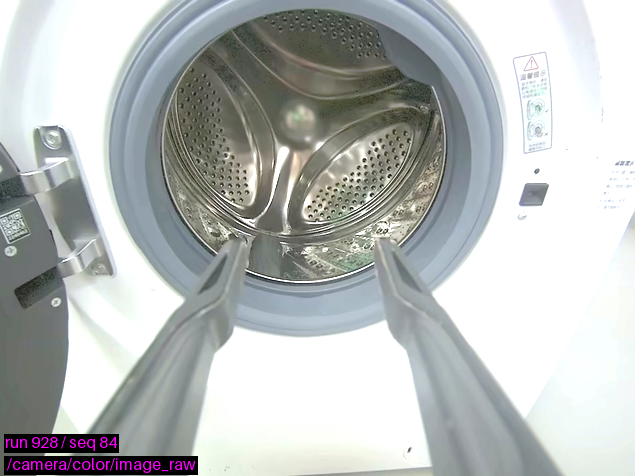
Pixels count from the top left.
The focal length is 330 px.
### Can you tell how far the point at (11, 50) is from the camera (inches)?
8.2

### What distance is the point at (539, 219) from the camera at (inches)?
12.1

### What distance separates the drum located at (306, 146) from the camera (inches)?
25.3

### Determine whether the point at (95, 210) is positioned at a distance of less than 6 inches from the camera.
No

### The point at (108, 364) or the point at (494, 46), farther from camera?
point at (108, 364)

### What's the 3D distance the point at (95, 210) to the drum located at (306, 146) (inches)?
16.9

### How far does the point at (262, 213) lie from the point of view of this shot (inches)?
28.2

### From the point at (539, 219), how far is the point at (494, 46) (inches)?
6.5

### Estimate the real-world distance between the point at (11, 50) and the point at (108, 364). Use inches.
11.8

